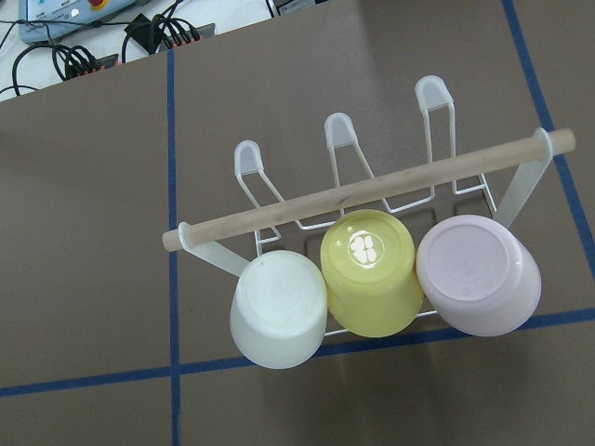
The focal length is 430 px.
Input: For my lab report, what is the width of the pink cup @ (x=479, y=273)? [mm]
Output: About 82mm
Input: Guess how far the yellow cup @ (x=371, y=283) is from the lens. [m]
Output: About 0.248m
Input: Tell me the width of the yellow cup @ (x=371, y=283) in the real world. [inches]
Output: About 2.1in
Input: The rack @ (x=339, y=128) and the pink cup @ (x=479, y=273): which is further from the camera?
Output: The rack
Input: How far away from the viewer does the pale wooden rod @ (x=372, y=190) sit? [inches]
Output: About 9.9in
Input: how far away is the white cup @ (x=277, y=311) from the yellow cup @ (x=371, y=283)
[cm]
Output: About 5.9cm
